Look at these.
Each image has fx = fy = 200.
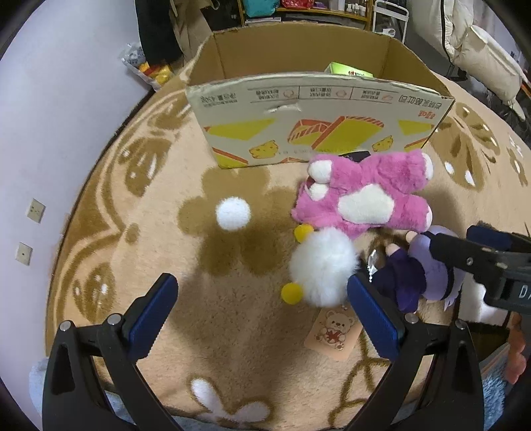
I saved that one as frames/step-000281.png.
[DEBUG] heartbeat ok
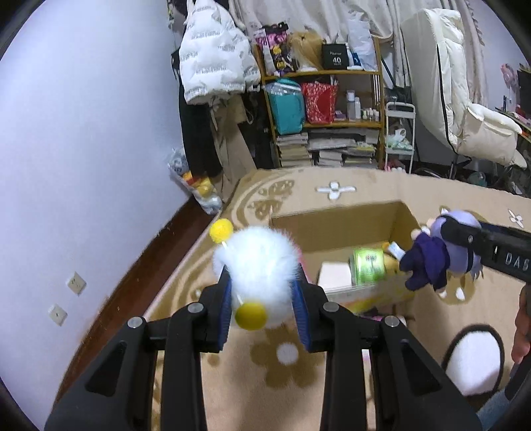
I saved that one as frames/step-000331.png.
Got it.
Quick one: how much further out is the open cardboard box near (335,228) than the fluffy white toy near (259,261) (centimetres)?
About 23.4 cm.
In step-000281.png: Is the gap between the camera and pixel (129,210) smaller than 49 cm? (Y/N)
Y
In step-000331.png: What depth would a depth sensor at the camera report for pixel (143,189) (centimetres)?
Close to 102.0 cm.
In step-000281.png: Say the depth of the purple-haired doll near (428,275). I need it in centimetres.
Estimated at 11.7 cm.
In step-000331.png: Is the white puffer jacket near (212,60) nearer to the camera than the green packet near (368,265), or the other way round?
The green packet, I think.
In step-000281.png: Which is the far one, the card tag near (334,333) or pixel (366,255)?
Pixel (366,255) is the farther one.
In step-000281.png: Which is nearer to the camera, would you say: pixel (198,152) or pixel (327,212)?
Pixel (327,212) is nearer.
